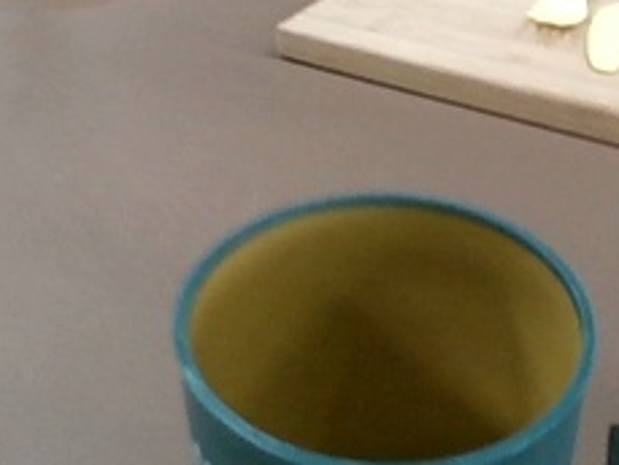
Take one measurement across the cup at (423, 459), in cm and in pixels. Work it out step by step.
Real span ≈ 6.5 cm
Edges: (195, 459), (568, 459)
Span in the image = 568 - 195 = 373 px
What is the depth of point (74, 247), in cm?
38.8
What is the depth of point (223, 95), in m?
0.499
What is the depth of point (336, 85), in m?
0.509
